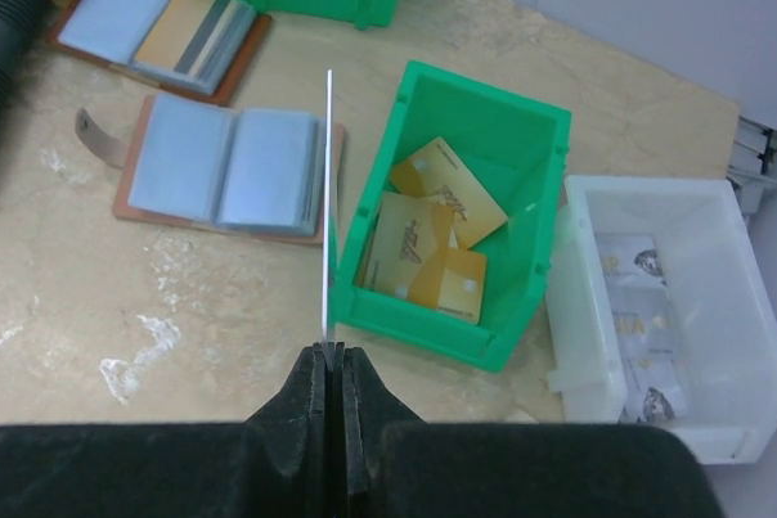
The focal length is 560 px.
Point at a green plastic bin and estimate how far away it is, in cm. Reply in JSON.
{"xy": [427, 332], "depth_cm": 36.2}
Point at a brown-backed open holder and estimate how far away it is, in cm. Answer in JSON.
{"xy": [225, 169], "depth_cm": 41.9}
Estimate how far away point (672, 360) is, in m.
0.404
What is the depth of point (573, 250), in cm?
35.7
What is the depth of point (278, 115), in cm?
42.8
